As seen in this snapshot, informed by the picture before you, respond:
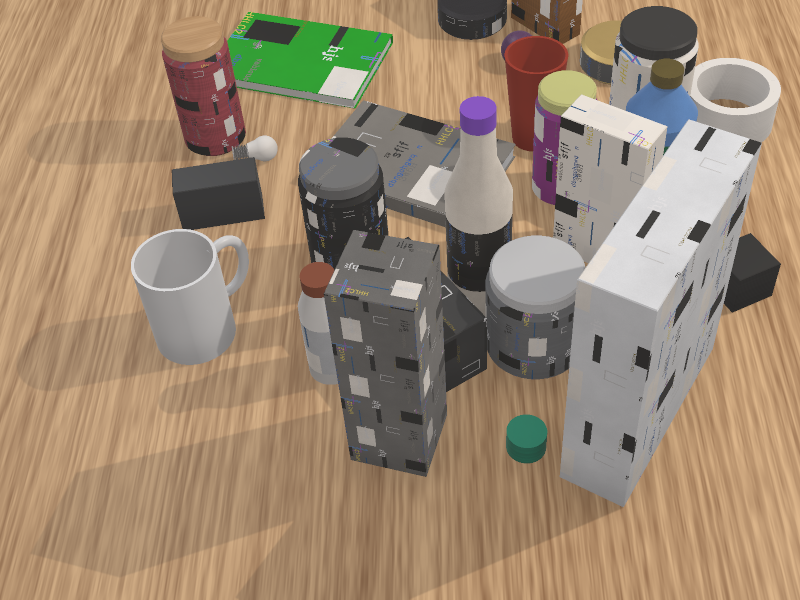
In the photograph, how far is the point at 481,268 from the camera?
3.323 feet

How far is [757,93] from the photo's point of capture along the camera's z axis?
48.41 inches

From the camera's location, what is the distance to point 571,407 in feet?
2.84

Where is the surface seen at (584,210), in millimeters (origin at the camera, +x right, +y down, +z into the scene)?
(174, -85, 1059)

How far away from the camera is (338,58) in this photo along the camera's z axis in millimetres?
1332

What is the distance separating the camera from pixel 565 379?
101.3 centimetres

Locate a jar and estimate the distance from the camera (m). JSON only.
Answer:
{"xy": [532, 306], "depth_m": 0.940}

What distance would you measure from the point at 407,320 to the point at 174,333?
0.30m

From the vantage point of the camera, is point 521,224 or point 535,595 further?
point 521,224

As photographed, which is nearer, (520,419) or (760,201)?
(520,419)

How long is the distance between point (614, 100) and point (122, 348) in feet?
1.85

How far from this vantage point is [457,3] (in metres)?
1.35

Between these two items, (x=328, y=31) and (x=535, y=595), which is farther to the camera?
(x=328, y=31)

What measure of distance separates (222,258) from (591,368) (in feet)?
1.52

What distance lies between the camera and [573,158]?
1023 millimetres

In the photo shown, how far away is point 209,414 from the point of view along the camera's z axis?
101.1cm

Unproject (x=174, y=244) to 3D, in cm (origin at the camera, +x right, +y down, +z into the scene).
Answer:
(-20.8, -5.1, 103.3)

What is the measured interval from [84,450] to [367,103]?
0.51 meters
